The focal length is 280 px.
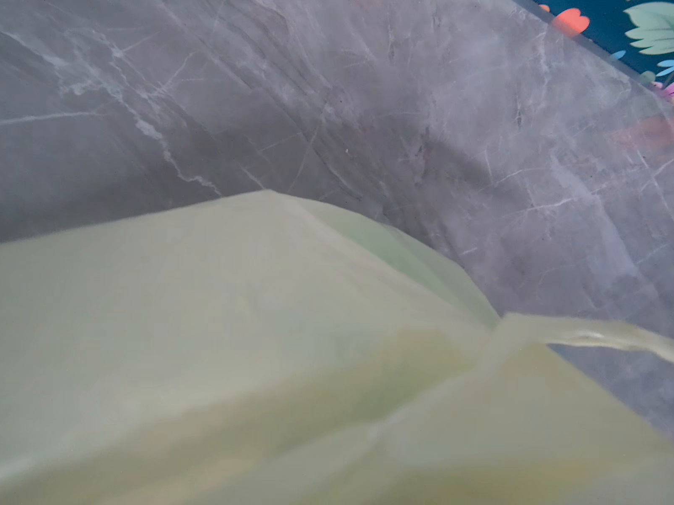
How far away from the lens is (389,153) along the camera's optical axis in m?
0.166

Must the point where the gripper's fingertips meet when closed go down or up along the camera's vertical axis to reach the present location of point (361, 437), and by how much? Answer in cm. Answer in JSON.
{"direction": "down", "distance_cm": 2.8}

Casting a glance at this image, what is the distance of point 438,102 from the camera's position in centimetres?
18.1

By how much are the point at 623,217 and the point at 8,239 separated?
1.276 ft

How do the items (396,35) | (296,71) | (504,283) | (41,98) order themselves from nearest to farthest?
(41,98), (296,71), (396,35), (504,283)

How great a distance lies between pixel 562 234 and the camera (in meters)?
0.213

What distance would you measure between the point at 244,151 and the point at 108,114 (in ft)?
0.188

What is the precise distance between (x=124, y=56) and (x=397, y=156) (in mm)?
141

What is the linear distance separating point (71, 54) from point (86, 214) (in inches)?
2.49

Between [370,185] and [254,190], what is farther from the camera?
[370,185]

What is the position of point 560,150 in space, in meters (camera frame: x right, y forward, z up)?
(0.170, 0.217, 0.073)

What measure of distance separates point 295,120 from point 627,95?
302 millimetres

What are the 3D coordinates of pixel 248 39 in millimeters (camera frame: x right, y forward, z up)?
(-45, 141, 102)

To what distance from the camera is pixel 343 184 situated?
155 mm

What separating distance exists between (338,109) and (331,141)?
1.8cm

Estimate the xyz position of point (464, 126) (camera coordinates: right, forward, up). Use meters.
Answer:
(0.084, 0.187, 0.078)

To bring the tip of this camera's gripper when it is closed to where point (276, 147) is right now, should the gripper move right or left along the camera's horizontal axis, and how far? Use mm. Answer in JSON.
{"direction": "left", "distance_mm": 28}

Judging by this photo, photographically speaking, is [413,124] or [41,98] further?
[413,124]

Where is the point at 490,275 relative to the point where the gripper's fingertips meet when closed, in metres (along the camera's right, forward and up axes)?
(0.103, 0.093, 0.034)

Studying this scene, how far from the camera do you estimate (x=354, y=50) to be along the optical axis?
0.530 ft

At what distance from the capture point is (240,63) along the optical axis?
0.139 m

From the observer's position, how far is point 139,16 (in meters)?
0.124

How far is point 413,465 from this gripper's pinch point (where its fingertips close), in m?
0.070

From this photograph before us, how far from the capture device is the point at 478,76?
0.194 m

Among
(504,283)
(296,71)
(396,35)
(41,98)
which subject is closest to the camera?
(41,98)

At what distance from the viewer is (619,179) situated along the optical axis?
0.241 m

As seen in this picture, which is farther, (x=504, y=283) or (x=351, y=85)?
(x=504, y=283)
